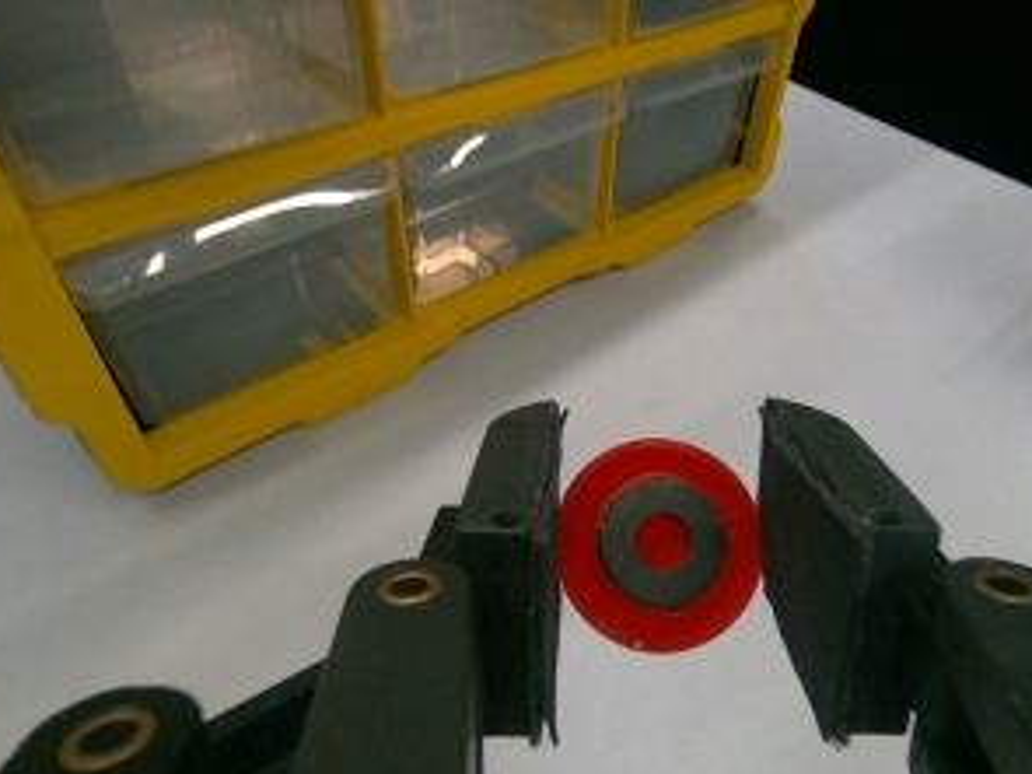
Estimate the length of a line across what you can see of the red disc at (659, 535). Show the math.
Physical size ≈ 2.4 cm
Endpoints: (659, 439), (659, 649)
Size in pixels = 649 - 439 = 210 px
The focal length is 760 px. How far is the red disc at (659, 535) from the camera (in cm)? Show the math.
Depth = focal length × physical size / size in pixels = 760 × 2.4 / 210 = 8.7 cm
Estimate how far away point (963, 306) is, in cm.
42.5
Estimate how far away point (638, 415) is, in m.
0.349
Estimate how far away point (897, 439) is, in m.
0.350
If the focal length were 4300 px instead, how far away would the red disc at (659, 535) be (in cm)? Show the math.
Depth = focal length × physical size / size in pixels = 4300 × 2.4 / 210 = 49.1 cm
